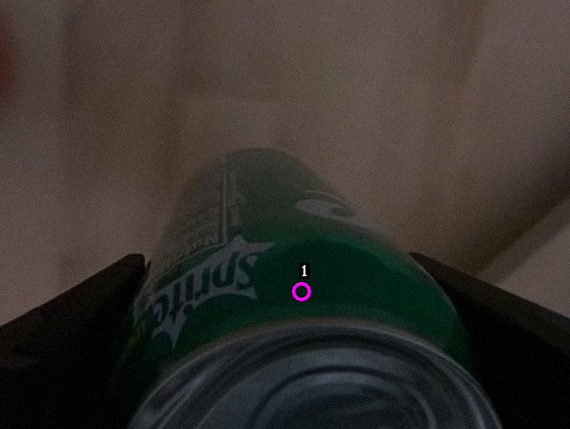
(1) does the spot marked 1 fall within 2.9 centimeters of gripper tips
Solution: No
